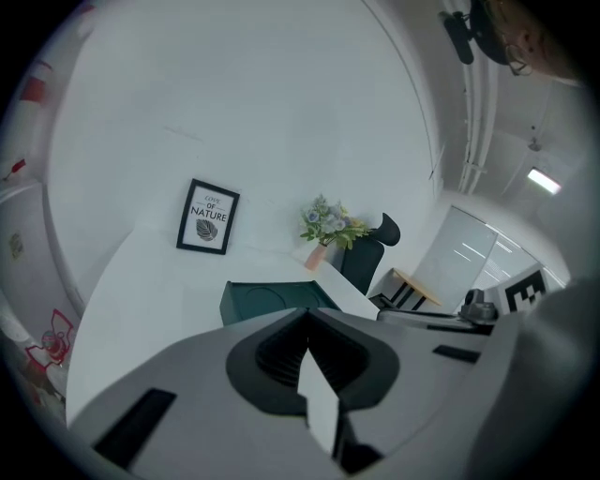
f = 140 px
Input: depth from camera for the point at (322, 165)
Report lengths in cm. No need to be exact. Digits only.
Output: 53
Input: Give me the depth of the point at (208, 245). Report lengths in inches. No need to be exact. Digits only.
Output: 15
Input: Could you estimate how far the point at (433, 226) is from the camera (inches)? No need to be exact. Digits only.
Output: 83
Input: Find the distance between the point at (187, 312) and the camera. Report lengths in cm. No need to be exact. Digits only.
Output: 21
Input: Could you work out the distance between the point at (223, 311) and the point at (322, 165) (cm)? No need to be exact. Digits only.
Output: 58
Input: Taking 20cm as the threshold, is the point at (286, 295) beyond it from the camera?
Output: Yes.
